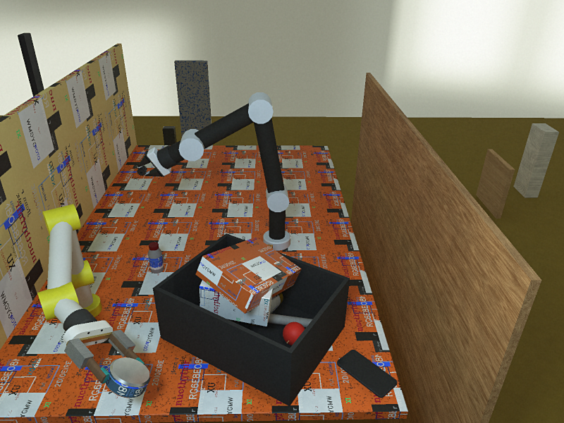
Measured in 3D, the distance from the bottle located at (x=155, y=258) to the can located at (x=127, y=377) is 57.1 centimetres.
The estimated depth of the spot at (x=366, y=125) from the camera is 227.3 centimetres.
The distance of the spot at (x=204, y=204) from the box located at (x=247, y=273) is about 80.8 centimetres.
